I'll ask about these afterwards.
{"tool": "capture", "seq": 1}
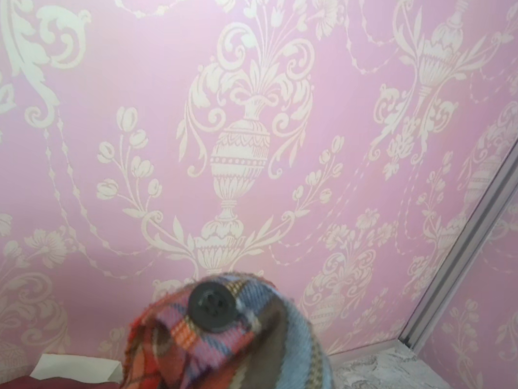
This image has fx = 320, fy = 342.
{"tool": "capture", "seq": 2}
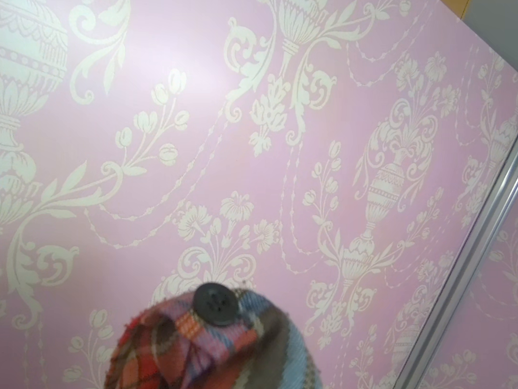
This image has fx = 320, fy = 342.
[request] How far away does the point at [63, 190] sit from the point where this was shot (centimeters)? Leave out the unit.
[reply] 31
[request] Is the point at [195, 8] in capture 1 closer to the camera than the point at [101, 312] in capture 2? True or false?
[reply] True.
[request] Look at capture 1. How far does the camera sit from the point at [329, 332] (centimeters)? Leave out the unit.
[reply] 70
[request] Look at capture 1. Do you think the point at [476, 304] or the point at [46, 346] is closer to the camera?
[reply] point at [46, 346]
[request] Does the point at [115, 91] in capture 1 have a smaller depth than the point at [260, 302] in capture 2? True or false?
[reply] False.
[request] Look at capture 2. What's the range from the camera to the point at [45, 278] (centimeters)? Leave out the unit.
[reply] 31
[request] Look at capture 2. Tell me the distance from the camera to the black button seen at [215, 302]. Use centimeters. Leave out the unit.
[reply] 9
